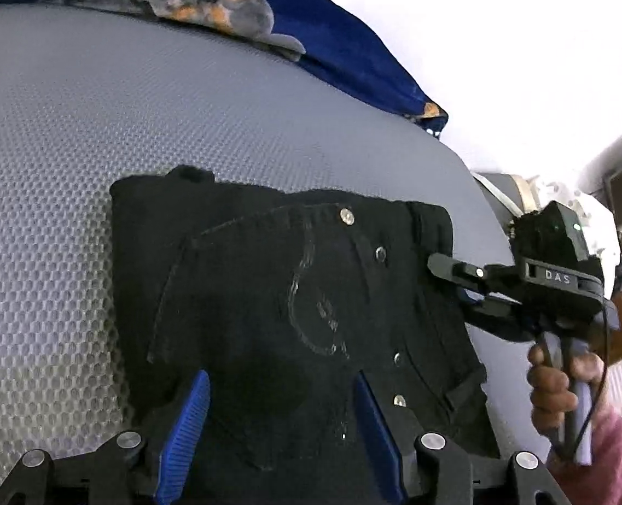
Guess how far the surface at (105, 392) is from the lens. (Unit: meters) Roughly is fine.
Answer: Roughly 0.12 m.
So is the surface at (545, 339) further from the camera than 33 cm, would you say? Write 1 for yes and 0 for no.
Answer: 0
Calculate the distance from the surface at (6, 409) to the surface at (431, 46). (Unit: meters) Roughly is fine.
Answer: Roughly 0.74 m.
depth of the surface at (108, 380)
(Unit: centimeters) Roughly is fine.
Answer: Roughly 12 cm.
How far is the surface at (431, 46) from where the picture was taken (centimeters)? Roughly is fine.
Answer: Roughly 53 cm.
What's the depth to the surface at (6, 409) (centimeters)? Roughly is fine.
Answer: Roughly 9 cm.
